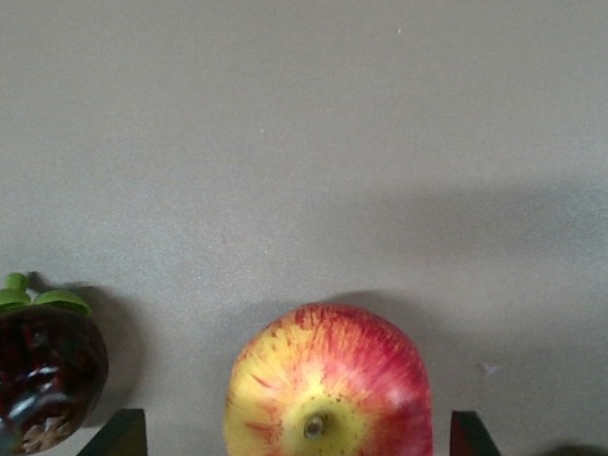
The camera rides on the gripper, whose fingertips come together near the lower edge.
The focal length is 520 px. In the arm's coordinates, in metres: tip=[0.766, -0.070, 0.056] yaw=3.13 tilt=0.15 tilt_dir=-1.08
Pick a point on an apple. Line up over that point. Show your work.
Apple: at (330, 414)
Where the gripper would land: (298, 439)
Offset right in the picture ≈ 0.011 m
Offset up in the picture ≈ 0.009 m
Picture right, in the arm's axes = (cos(yaw), sin(yaw)) = (cos(3.13), sin(3.13)) = (-1.000, 0.012)
Picture up, in the arm's axes = (-sin(yaw), cos(yaw)) = (-0.012, -1.000)
Move = offset right × picture right + offset up × picture up = 0.011 × (-1.000, 0.012) + 0.009 × (-0.012, -1.000) = (-0.011, -0.009) m
Goal = tip + move = (0.766, -0.070) + (-0.011, -0.009) = (0.755, -0.079) m
Distance to move = √((-0.011)² + (-0.009)²) = 0.014 m
Lined up already (within 0.02 m)? 0.014 < 0.02, so yes
